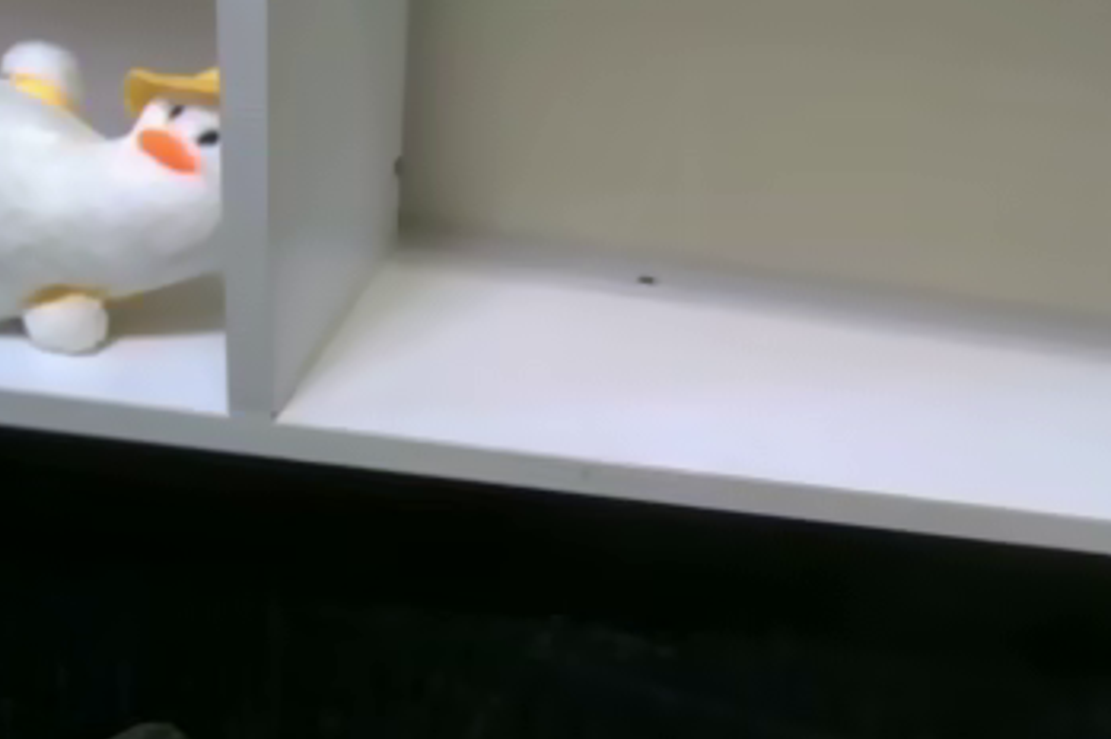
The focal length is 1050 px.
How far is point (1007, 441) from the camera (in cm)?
37.8
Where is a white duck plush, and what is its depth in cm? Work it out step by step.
Pixel: (14, 218)
Edges: (20, 46), (20, 320)
Size in pixels = 320 - 46 = 274 px
True size ≈ 8.2 cm
Distance = focal length · true size / size in pixels = 1050 · 8.2 / 274 = 31.4 cm
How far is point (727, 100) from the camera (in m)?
0.461
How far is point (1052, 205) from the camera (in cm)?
49.2
